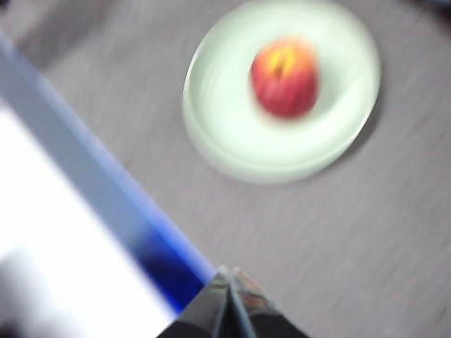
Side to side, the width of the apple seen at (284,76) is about 6.2 cm.
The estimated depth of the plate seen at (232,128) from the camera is 46.4 cm.
